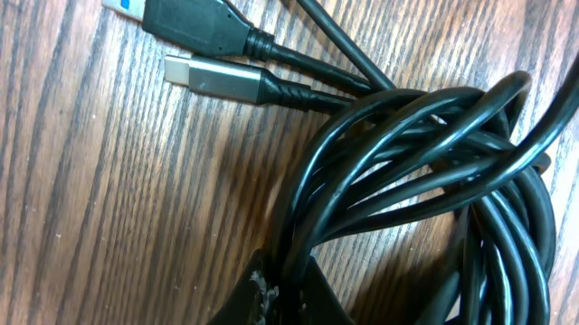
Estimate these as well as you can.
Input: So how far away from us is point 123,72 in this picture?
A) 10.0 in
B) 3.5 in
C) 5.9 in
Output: B) 3.5 in
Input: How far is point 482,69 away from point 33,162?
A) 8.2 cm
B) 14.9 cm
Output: B) 14.9 cm
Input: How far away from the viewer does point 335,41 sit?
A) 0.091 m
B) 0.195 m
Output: A) 0.091 m
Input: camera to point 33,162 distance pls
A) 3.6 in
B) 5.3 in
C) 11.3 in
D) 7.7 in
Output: A) 3.6 in
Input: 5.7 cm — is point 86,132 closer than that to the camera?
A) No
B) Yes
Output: A) No
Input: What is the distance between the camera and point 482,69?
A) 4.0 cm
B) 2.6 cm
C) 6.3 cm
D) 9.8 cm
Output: D) 9.8 cm
